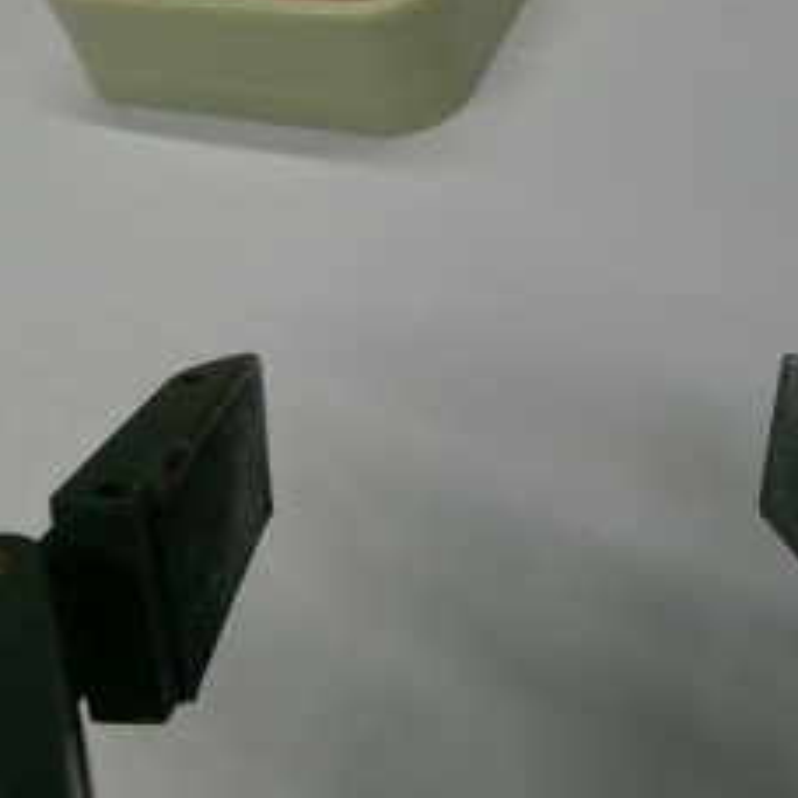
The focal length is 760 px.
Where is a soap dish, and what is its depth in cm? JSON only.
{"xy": [337, 64], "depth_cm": 18.3}
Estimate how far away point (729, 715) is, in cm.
11.2
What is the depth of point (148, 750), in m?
0.12
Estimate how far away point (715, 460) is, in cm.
13.3
